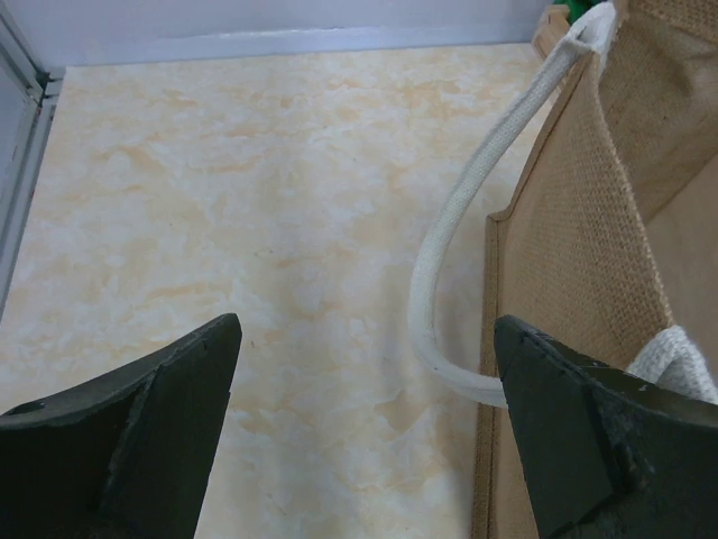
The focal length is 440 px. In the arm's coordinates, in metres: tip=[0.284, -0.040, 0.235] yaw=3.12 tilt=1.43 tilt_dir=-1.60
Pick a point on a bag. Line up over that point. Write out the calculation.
Bag: at (595, 225)
Where the gripper would land: (360, 448)
Offset right in the image ≈ 0.082 m
Offset up in the image ≈ 0.035 m
Image right, in the arm's axes = (cos(yaw), sin(yaw)) = (cos(3.12), sin(3.12)) = (-1.000, 0.022)
Image up, in the arm's axes = (-sin(yaw), cos(yaw)) = (-0.022, -1.000)
Move = offset right × image right + offset up × image up = 0.082 × (-1.000, 0.022) + 0.035 × (-0.022, -1.000) = (-0.083, -0.033) m
Target = tip + move = (0.284, -0.040) + (-0.083, -0.033) = (0.201, -0.073) m
Distance to move = √((-0.083)² + (-0.033)²) = 0.089 m
Lined up before the move (within 0.02 m)? 0.089 ≥ 0.02, so no
